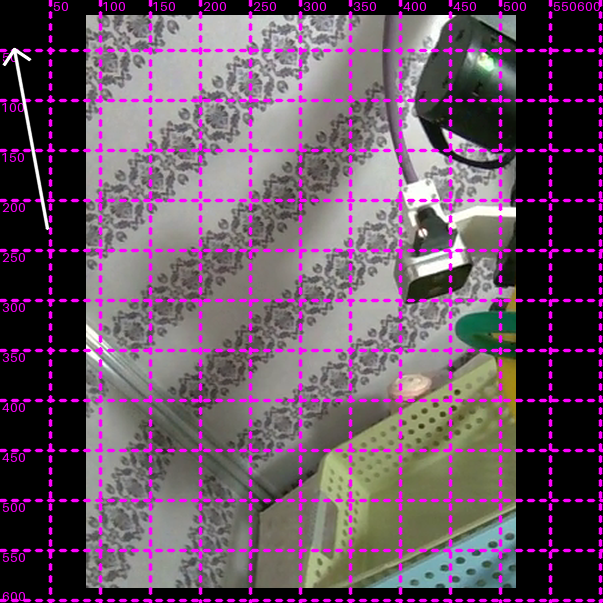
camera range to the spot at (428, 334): 0.810 metres
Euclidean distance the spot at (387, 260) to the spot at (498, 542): 0.466 metres
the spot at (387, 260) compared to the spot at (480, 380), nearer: The spot at (480, 380)
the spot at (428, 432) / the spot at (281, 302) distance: 0.301 metres
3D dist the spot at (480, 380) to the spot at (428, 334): 0.246 metres
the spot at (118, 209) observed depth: 0.749 metres
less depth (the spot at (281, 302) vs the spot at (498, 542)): The spot at (498, 542)
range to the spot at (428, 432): 0.606 metres
